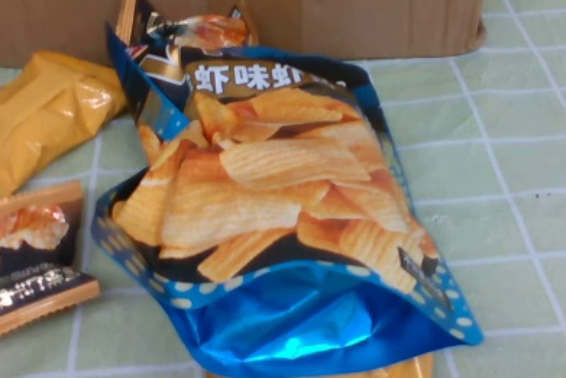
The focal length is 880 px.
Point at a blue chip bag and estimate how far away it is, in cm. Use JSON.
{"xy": [268, 228], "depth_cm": 28.9}
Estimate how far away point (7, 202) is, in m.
0.388
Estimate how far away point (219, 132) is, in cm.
35.1
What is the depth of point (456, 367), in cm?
34.0
